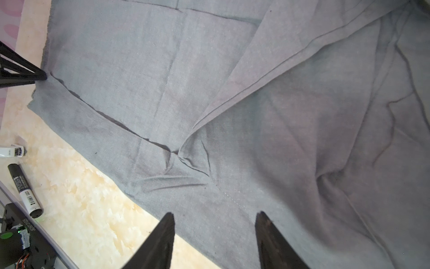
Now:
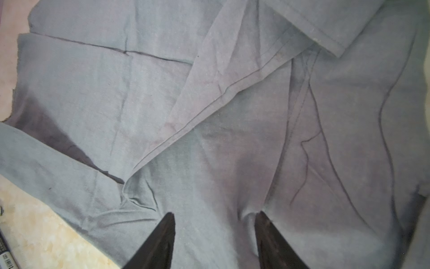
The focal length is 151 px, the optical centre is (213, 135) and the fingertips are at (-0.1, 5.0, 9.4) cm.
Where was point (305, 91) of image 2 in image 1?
[392, 52]
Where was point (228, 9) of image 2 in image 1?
out of view
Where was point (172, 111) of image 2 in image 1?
[235, 69]
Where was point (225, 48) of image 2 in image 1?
[306, 1]
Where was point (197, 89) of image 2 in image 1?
[270, 44]
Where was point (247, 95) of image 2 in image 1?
[325, 54]
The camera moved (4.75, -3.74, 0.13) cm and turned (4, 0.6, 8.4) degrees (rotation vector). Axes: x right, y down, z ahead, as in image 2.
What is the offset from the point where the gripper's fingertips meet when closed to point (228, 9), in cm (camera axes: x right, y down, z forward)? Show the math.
Match in image 1: out of view, so can't triangulate
Depth ≈ 14.9 cm
Right of the camera ≈ 1.4 cm
Down from the camera ≈ -11.6 cm
Offset = (right, down, depth) − fingertips = (1.4, -11.6, 14.9) − (-0.1, 5.0, 9.4) = (1.5, -16.6, 5.5) cm
Between the fingers? no
